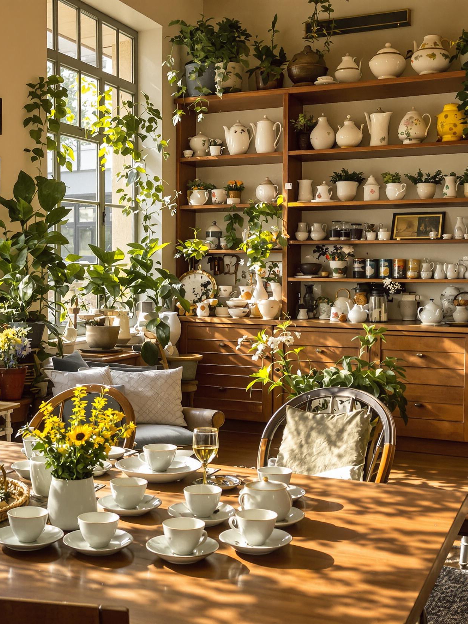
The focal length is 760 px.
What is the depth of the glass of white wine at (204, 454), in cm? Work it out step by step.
Endpoints: (205, 427), (205, 484)
True size: about 14.2 cm
Size in pixels = 484 - 427 = 57 px
Depth = focal length * true size / size in pixels = 760 * 14.2 / 57 = 189.3 cm
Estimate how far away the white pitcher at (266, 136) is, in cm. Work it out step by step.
Endpoints: (266, 115), (266, 152)
True size: about 31.2 cm
Size in pixels = 152 - 115 = 37 px
Depth = focal length * true size / size in pixels = 760 * 31.2 / 37 = 640.9 cm
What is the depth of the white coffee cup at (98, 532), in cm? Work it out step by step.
Endpoints: (77, 520), (118, 520)
True size: about 8.5 cm
Size in pixels = 118 - 77 = 41 px
Depth = focal length * true size / size in pixels = 760 * 8.5 / 41 = 157.6 cm
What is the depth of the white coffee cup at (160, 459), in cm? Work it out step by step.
Endpoints: (143, 452), (176, 452)
True size: about 9.1 cm
Size in pixels = 176 - 143 = 33 px
Depth = focal length * true size / size in pixels = 760 * 9.1 / 33 = 209.6 cm
